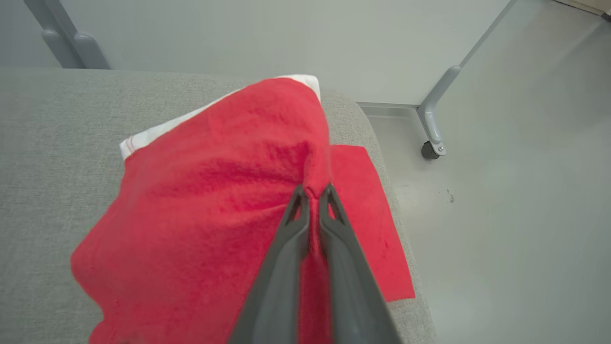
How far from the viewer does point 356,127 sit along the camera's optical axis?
326 millimetres

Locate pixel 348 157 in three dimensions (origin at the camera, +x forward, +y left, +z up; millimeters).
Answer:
(267, -49, 15)

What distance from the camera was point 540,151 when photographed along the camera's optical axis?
92.4 cm

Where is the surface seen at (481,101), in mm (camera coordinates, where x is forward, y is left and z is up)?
(1008, -769, 303)

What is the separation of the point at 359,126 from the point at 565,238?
3.032 ft

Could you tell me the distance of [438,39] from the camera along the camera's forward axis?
595 millimetres

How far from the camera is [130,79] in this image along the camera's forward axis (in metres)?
0.285

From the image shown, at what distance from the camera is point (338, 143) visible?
29.5 centimetres

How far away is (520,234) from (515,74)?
0.900m

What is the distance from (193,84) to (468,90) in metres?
1.180

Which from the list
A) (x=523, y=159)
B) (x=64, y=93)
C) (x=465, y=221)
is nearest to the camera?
(x=64, y=93)

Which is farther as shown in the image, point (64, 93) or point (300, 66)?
point (300, 66)

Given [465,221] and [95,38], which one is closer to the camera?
[95,38]

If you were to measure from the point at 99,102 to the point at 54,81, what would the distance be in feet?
0.244

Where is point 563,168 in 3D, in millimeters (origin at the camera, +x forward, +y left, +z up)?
(888, -1021, 9)

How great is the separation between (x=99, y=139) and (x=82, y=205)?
71 millimetres

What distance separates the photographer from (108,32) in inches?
19.17

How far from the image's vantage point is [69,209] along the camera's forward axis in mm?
190

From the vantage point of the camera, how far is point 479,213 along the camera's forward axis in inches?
29.18

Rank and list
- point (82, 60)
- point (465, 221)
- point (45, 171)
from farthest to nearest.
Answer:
point (465, 221) > point (82, 60) > point (45, 171)

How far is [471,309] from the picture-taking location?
56.6 cm

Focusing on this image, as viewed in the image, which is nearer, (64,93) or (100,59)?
(64,93)

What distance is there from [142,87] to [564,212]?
1239mm
